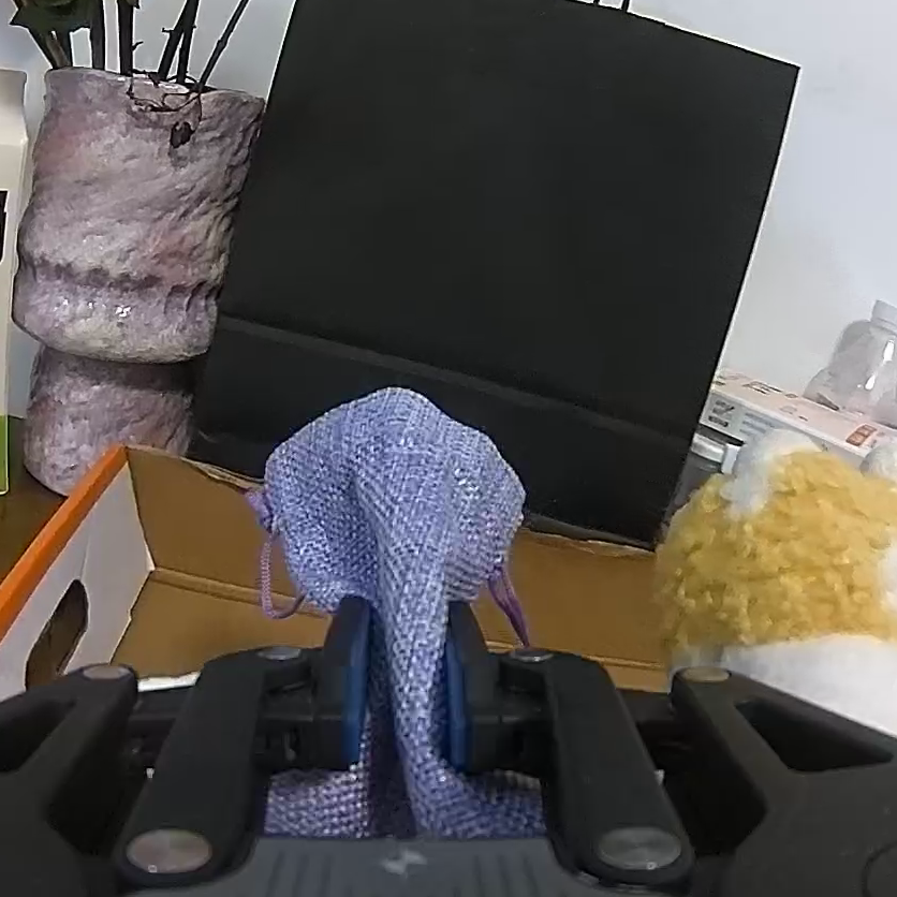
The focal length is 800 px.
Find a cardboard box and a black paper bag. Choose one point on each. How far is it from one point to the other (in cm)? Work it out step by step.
Cardboard box: pixel (144, 574), depth ≈ 38.1 cm
Black paper bag: pixel (502, 206), depth ≈ 38.3 cm
Offset in the image plane ≈ 25.5 cm
Depth offset = 38.3 − 38.1 = 0.2 cm
Total distance = √(offset in the image plane² + depth offset²) = √(25.5² + 0.2²) = 25.5 cm
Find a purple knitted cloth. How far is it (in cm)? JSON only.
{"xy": [395, 506], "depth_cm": 15.9}
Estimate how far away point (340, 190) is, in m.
0.387
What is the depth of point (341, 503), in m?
0.171
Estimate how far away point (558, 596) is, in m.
0.399
